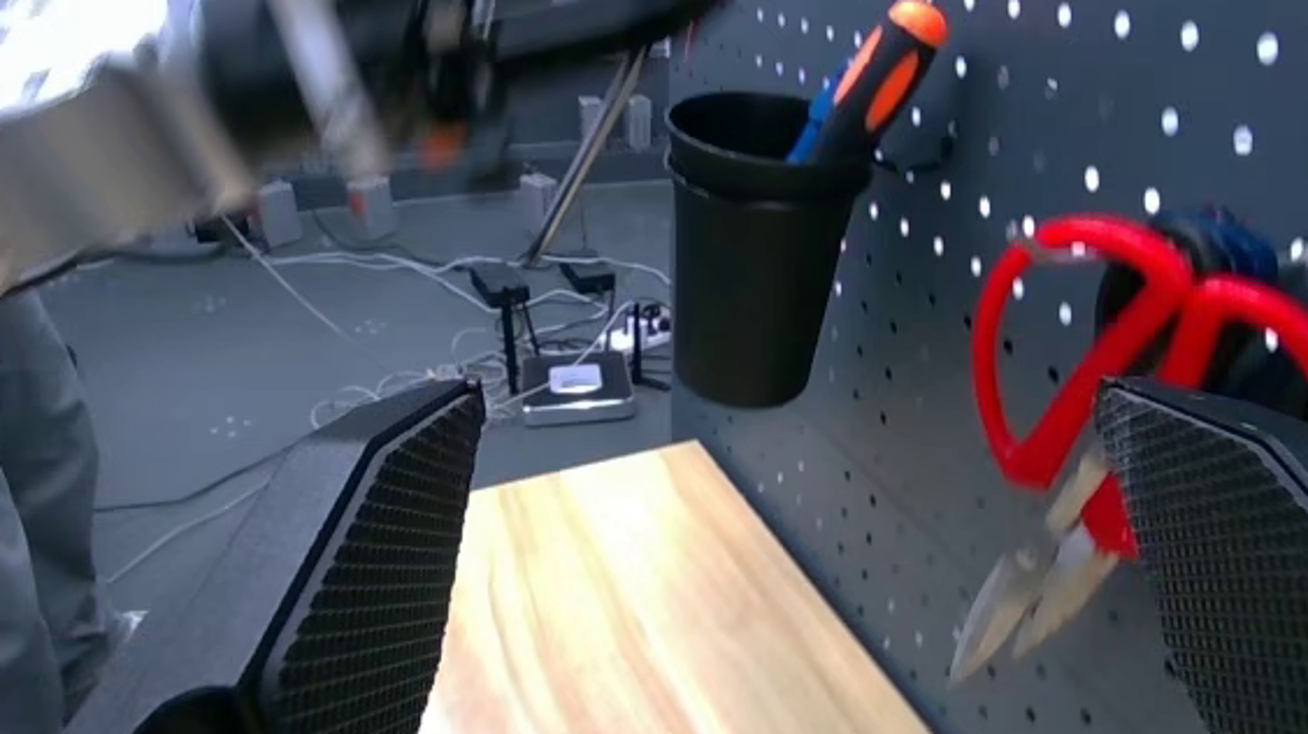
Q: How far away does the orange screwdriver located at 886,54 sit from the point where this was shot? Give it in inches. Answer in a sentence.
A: The estimated depth of the orange screwdriver located at 886,54 from the camera is 12.6 in.
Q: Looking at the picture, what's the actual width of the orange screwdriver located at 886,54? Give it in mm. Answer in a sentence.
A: In reality, the orange screwdriver located at 886,54 is 24 mm wide.
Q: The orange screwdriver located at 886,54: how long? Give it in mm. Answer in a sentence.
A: The longest visible dimension of the orange screwdriver located at 886,54 is 65 mm.
